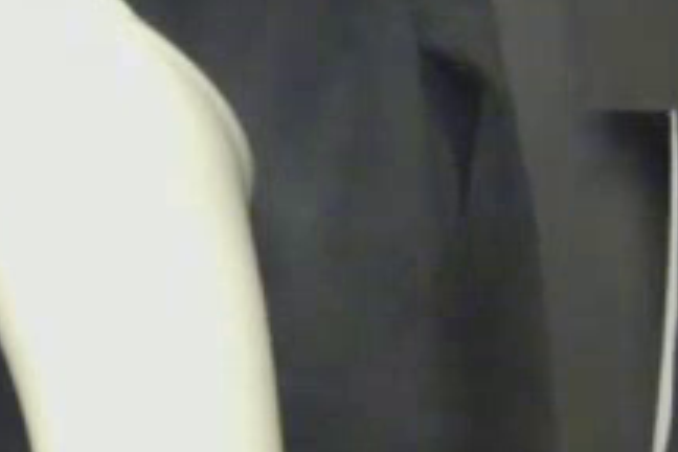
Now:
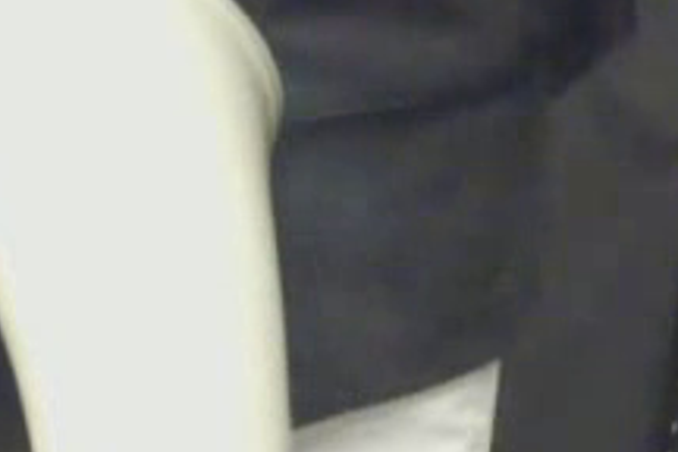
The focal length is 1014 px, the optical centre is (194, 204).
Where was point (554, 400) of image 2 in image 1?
out of view
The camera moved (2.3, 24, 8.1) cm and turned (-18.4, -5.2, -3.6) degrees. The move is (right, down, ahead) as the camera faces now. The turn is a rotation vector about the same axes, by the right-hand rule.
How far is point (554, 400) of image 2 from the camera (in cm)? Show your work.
Same point in image 1: out of view, so can't triangulate
Depth by eye ≈ 92.9 cm
